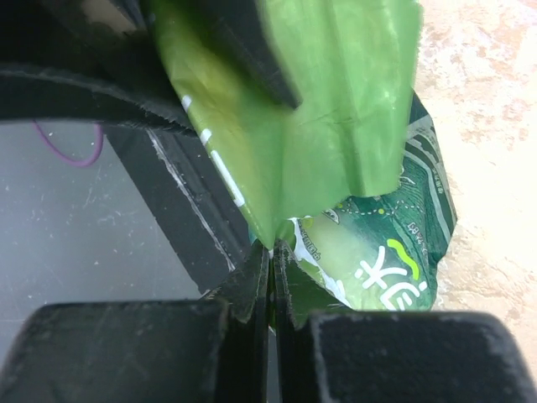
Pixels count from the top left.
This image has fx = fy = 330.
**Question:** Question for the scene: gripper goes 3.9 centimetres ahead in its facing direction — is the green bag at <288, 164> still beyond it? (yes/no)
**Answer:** no

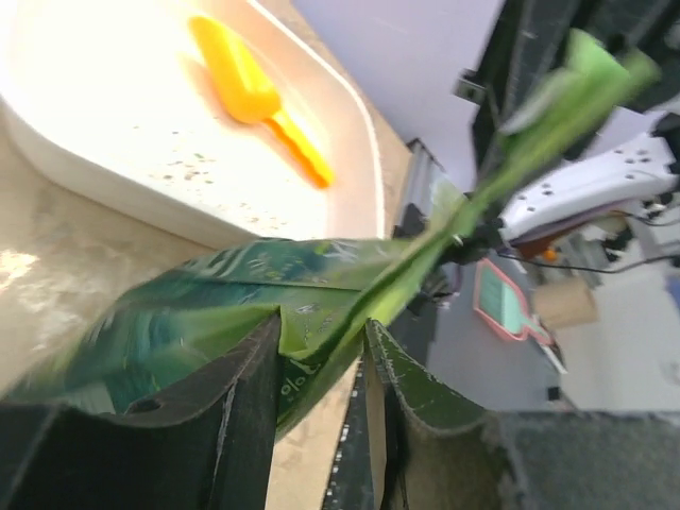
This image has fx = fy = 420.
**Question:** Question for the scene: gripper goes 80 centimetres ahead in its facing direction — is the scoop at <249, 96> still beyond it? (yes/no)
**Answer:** no

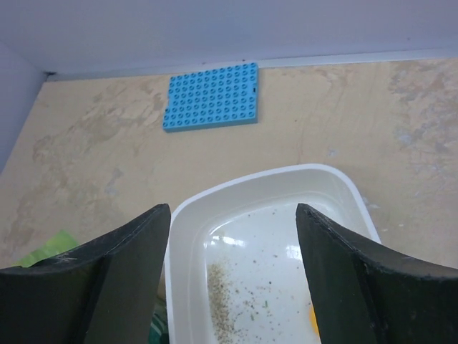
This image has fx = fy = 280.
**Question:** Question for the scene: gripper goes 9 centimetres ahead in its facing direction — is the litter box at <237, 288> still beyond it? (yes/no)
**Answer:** no

